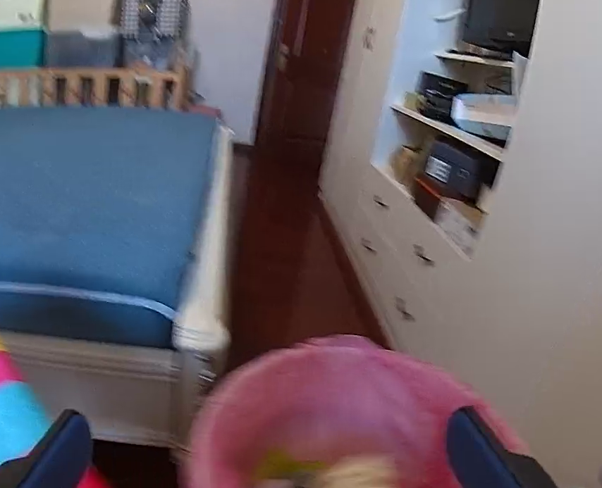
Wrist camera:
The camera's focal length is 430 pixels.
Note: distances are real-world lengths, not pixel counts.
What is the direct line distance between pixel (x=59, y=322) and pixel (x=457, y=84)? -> 1.77m
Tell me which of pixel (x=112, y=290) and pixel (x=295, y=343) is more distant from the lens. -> pixel (x=295, y=343)
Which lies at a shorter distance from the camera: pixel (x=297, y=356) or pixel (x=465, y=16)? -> pixel (x=297, y=356)
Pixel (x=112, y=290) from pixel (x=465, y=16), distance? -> 1.83m
